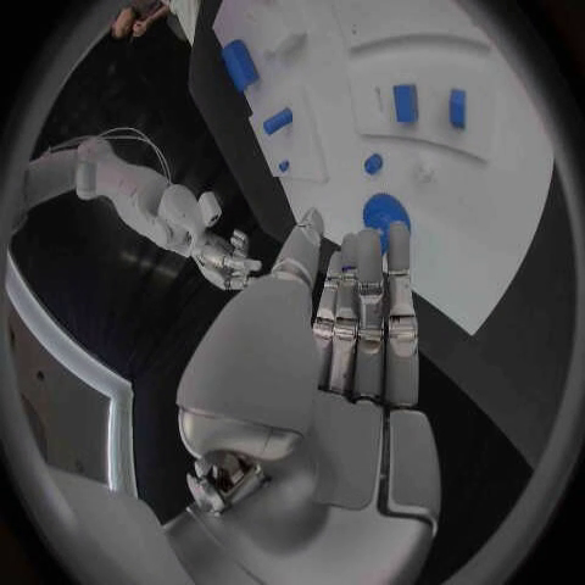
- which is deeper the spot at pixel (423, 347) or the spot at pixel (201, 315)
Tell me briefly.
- the spot at pixel (201, 315)
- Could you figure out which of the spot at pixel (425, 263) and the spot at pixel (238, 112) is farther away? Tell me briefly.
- It would be the spot at pixel (238, 112).
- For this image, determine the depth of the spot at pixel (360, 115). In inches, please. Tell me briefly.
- 4.4 inches.
